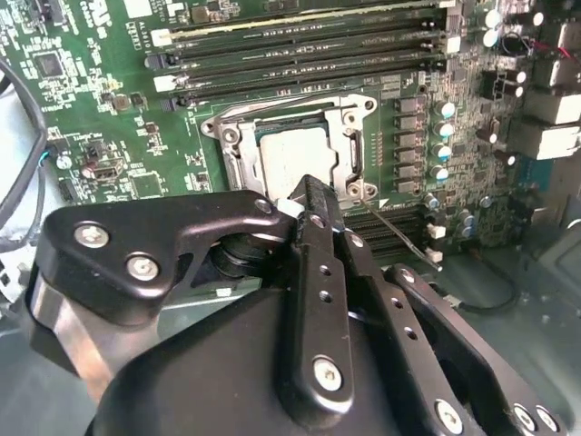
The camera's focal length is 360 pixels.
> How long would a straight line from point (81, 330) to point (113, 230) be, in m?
0.020 metres
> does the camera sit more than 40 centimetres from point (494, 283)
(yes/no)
no
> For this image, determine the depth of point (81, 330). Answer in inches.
It's about 2.6 inches away.
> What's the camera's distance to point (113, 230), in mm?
74 millimetres.
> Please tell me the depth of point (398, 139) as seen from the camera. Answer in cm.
Somewhere near 22.0 centimetres.
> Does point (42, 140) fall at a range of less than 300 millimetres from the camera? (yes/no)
yes
